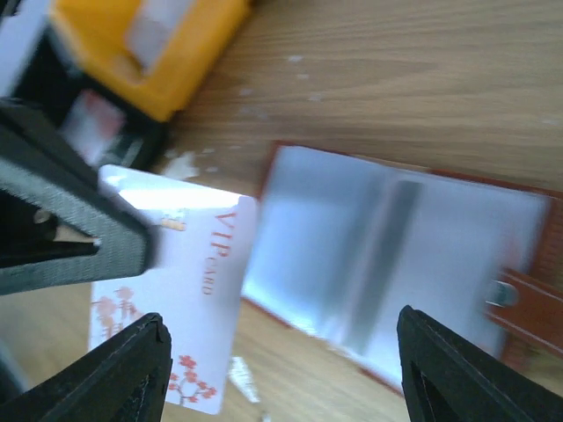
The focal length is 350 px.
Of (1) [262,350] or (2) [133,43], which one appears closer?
(1) [262,350]

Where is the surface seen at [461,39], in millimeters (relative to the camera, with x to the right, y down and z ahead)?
(92, -89, 175)

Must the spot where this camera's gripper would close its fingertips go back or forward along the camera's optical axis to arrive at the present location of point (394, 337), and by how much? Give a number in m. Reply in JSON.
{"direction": "forward", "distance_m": 0.058}

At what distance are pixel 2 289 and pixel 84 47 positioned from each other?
0.734 feet

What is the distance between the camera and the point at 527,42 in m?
0.157

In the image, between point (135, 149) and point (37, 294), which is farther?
point (37, 294)

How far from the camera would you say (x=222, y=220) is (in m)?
0.107

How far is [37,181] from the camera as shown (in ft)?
0.334

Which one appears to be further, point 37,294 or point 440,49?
point 37,294

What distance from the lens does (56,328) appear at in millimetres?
349

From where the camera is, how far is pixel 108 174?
113 millimetres

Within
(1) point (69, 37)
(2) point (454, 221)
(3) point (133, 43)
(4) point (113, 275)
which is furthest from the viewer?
(3) point (133, 43)

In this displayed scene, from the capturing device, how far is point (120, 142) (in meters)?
0.268

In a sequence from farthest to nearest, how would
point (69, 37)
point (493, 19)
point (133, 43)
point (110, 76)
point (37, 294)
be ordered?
point (37, 294) → point (133, 43) → point (69, 37) → point (110, 76) → point (493, 19)

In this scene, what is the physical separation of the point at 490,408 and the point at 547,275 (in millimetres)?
100

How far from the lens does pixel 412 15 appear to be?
194mm

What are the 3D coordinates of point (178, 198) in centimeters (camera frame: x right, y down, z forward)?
(-3.3, -0.4, 10.9)

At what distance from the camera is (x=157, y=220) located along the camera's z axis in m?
0.111

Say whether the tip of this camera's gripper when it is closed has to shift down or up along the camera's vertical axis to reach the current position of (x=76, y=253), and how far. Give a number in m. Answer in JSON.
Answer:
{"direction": "up", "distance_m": 0.019}

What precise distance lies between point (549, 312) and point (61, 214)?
168 millimetres

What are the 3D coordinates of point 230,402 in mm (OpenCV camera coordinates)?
(-32, 116, 208)

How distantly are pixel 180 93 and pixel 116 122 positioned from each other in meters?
0.095

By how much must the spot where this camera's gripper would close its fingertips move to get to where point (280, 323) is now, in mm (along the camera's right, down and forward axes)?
(-2, 32, 104)

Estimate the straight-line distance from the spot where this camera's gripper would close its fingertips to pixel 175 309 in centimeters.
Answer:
4.1

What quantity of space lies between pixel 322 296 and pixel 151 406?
0.350 ft

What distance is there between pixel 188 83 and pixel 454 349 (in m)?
0.259

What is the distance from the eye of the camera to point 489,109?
0.526 feet
